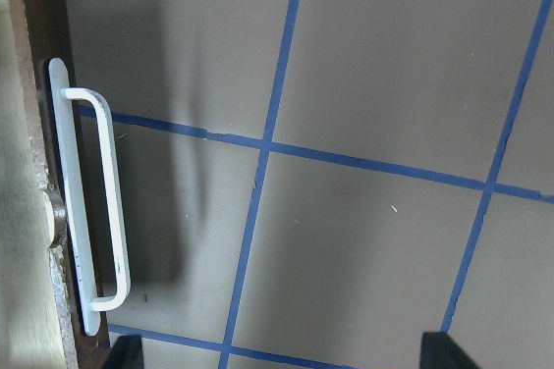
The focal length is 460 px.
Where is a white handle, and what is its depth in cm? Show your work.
Position in the image: (92, 304)
Endpoints: (79, 88), (107, 310)
Size in the image = √((107 − 79)² + (310 − 88)²) = 224 px
True size ≈ 16.3 cm
Distance = focal length × true size ÷ size in the image = 460 × 16.3 ÷ 224 = 33.5 cm
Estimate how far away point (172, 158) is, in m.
0.48
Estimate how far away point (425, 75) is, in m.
0.46
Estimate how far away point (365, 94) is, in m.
0.46
